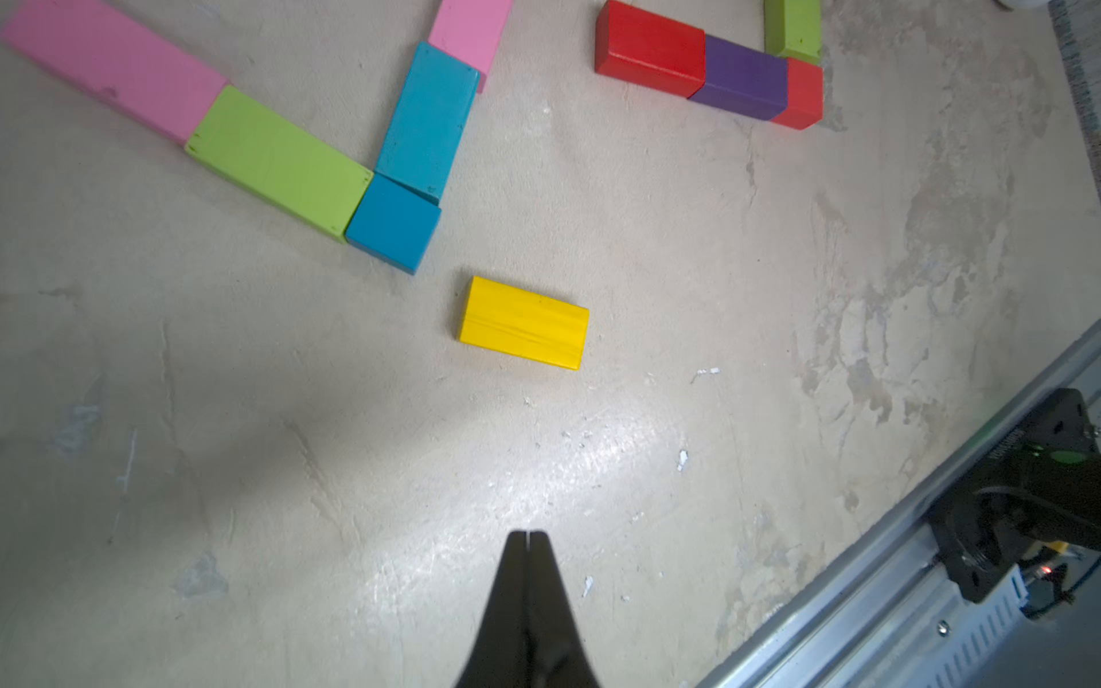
| the yellow block at <523, 321> span across | 1.1 in |
| the pink block at <112, 67> camera range | 5.3 in |
| width across the lime green block at <280, 161> | 1.2 in |
| the yellow block at <523, 321> longest visible dimension | 2.3 in |
| measured depth of the teal block at <429, 118> | 6.6 in |
| the small teal square at <391, 223> observed depth | 6.3 in |
| true distance the lime green block at <280, 161> to the teal block at <429, 118> | 2.4 in |
